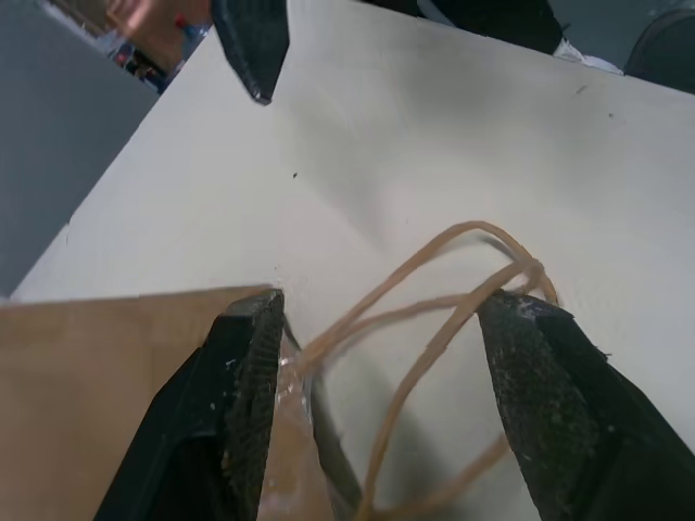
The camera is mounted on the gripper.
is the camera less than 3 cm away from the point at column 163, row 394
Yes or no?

no

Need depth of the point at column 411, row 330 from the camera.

0.152 m

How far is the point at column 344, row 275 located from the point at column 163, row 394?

0.124 m

